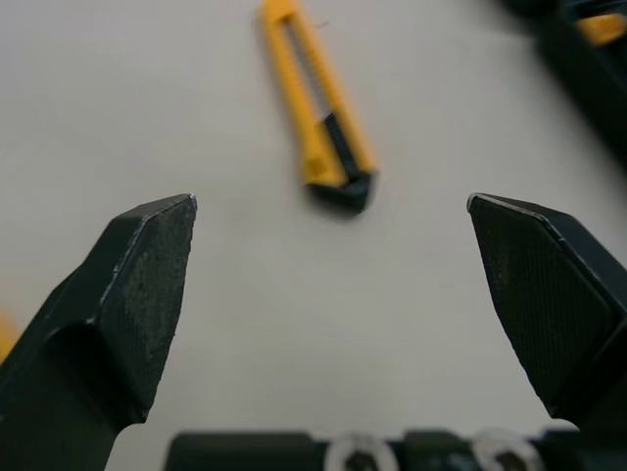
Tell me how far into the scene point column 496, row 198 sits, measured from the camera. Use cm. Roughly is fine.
9 centimetres

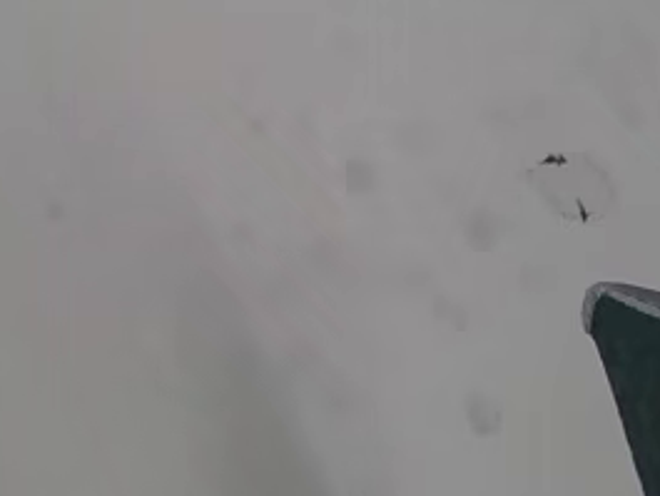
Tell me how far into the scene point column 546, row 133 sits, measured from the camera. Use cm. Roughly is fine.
19 centimetres

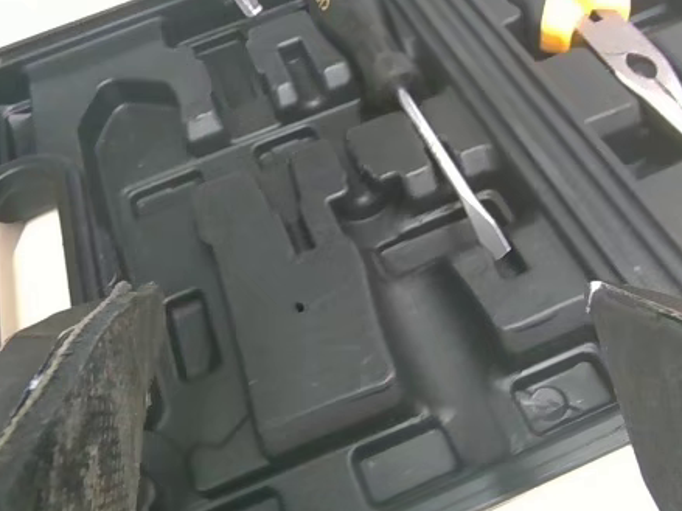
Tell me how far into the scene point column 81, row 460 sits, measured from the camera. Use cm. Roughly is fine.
7 centimetres

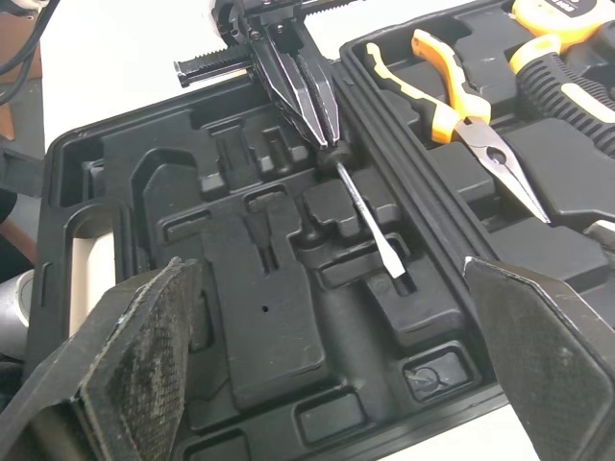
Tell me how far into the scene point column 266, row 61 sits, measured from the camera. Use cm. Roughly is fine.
21 centimetres

